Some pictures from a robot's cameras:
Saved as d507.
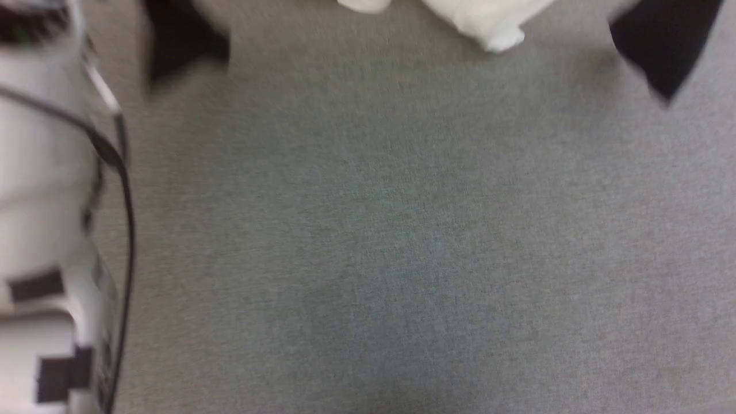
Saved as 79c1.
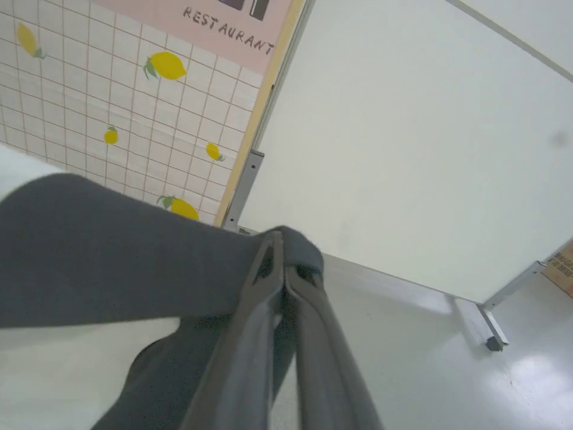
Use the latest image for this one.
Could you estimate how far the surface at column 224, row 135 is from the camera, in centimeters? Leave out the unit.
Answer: 65
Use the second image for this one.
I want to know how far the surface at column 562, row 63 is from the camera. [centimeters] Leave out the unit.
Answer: 71
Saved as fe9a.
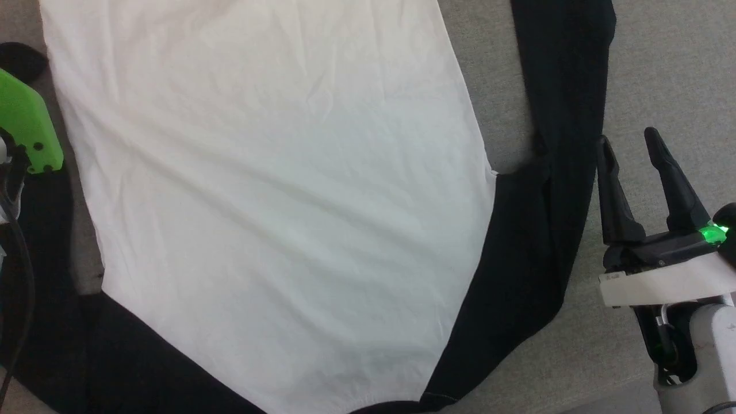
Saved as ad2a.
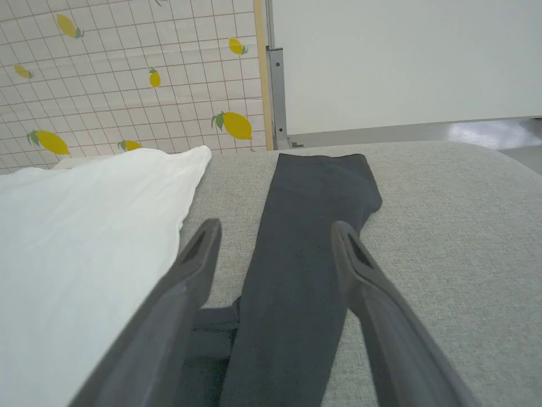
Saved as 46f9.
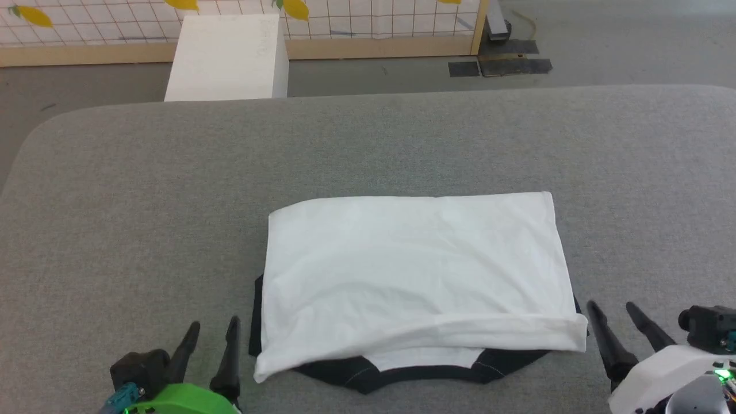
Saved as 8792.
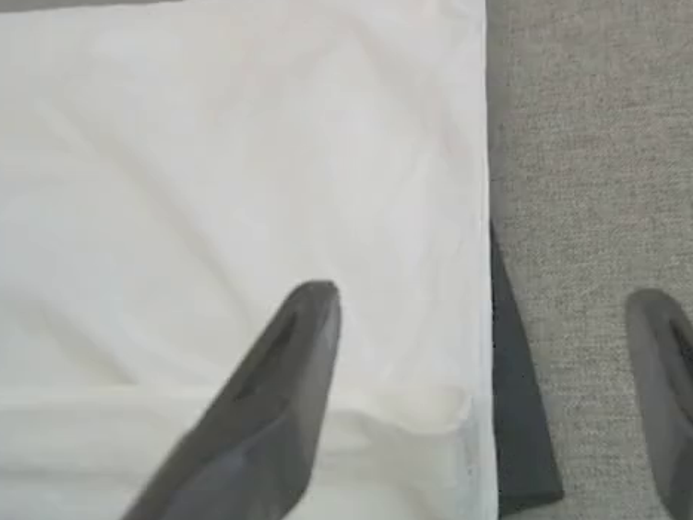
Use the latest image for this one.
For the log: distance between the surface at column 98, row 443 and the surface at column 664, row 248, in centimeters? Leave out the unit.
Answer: 14
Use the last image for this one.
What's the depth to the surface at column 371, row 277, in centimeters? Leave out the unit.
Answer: 17
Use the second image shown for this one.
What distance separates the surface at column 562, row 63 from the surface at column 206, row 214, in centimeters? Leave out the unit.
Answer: 96
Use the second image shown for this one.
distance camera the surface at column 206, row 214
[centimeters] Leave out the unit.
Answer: 78
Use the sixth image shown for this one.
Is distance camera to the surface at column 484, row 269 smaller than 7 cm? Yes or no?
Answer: no
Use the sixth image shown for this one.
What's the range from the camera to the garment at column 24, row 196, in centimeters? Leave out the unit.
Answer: 23
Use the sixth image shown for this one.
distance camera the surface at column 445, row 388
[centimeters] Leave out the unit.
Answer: 15
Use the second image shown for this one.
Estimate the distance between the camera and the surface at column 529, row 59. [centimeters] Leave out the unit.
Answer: 70
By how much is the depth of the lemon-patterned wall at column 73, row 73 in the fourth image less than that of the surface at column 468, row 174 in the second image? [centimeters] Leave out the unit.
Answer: 17
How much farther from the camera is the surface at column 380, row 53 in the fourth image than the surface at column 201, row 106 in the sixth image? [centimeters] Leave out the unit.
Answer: 65
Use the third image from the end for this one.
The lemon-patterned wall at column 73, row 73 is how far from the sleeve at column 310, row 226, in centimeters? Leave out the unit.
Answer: 84
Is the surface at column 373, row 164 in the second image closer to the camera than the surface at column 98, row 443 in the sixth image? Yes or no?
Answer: no
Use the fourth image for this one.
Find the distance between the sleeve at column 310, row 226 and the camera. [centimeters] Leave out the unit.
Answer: 22
